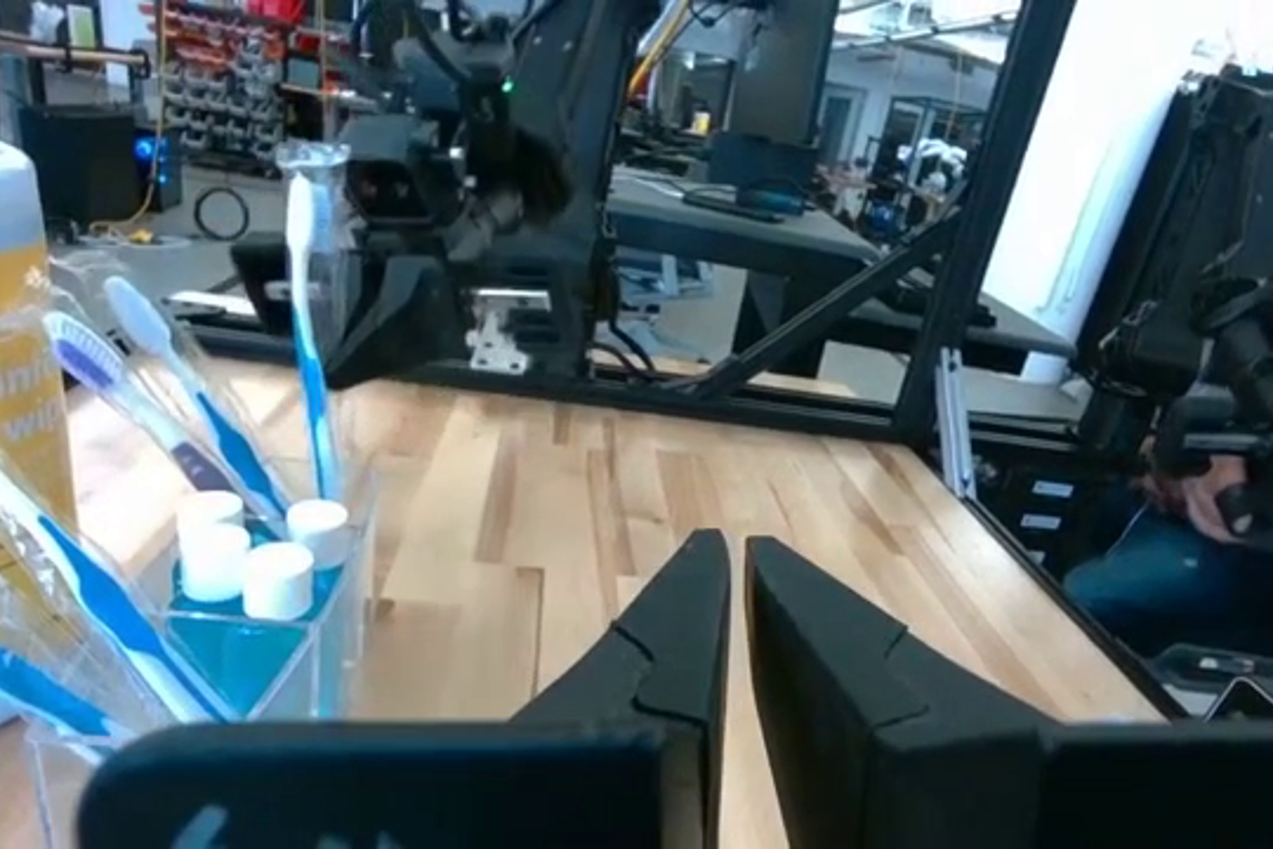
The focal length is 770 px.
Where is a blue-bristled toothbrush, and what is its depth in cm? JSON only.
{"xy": [90, 362], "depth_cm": 26.9}
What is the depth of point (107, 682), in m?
0.228
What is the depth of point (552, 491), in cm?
57.3
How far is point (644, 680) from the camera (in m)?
0.064
